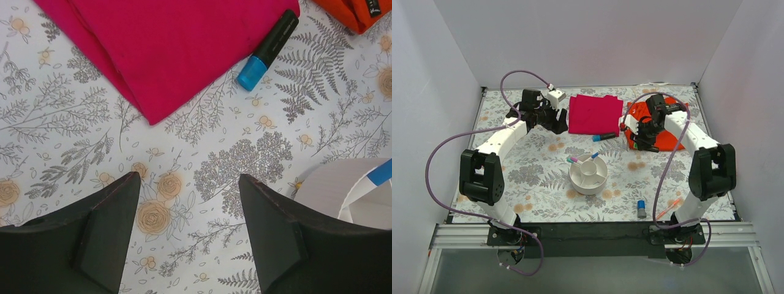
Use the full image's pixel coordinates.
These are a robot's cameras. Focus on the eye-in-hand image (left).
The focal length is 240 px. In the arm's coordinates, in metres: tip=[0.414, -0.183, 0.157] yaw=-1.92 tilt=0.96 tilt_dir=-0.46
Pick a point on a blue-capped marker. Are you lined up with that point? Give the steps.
Blue-capped marker: pixel (268, 42)
Where the gripper would land, going straight down: (172, 172)
Error right in the picture ~ 0.108 m
Error up in the picture ~ 0.152 m
Picture right, in the arm's axes = (cos(yaw), sin(yaw)) = (cos(-1.92), sin(-1.92)) = (-0.342, -0.940)
Picture up, in the arm's axes = (-sin(yaw), cos(yaw)) = (0.940, -0.342)
Move = error right * picture right + error up * picture up = 0.108 * (-0.342, -0.940) + 0.152 * (0.940, -0.342) = (0.106, -0.154) m
Target = tip + move = (0.414, -0.183) + (0.106, -0.154) = (0.520, -0.337) m
Distance to move = sqrt(0.106**2 + (-0.154)**2) = 0.187 m
Lined up (within 0.02 m)? 0.187 >= 0.02, so no
